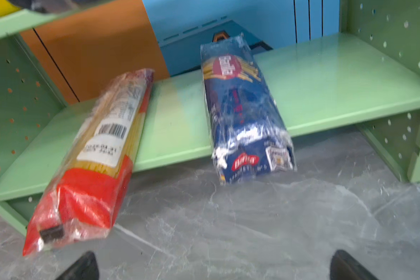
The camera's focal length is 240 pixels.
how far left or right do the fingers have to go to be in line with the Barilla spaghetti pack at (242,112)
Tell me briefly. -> 24 millimeters right, roughly.
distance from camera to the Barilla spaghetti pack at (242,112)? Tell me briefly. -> Somewhere near 194 millimeters.
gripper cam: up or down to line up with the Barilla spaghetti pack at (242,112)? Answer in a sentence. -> The answer is up.
